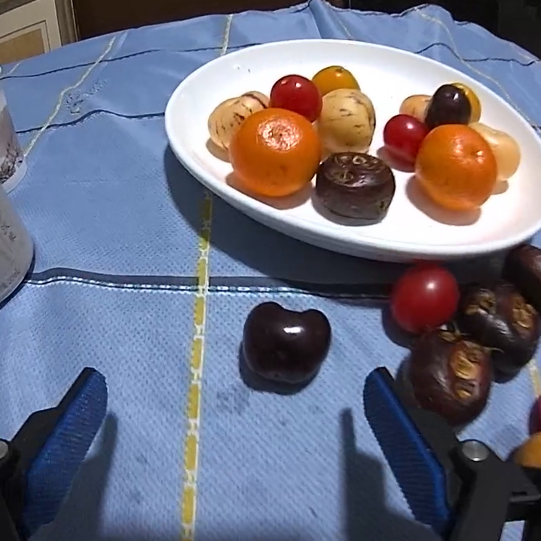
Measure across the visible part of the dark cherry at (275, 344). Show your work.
Physical size ≈ 3.1 cm
Edges: (242, 339), (326, 354)
Size in pixels = sqrt((326 - 242)^2 + (354 - 339)^2) = 85 px
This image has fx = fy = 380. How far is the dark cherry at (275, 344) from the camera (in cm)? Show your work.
Depth = focal length * physical size / size in pixels = 380 * 3.1 / 85 = 13.9 cm
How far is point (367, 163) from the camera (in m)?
0.176
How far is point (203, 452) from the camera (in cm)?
13.1
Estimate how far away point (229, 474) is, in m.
0.125
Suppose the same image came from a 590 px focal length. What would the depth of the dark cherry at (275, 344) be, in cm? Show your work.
Depth = focal length * physical size / size in pixels = 590 * 3.1 / 85 = 21.5 cm
